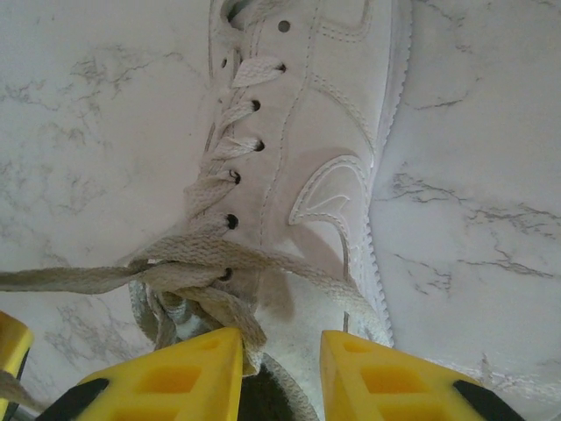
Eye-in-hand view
Q1. Say how far point 422,220 is from point 99,380. Answer in cm.
A1. 14.2cm

Q2. What's the depth of point 87,153 in this frame, in cm?
A2. 29.3cm

Q3. Depth of point 99,380 from the viewer, in cm?
A3. 6.4cm

Q4. Would you say point 422,220 sits under 40cm away from the camera?
A4. yes

Q5. ok so point 351,171 and point 395,180, which one is further away from the camera in this shot
A5. point 395,180

Q6. Depth estimate for point 216,39, please. Answer in cm.
A6. 12.9cm

Q7. distance from camera to point 415,133, in cm?
A7. 15.7cm

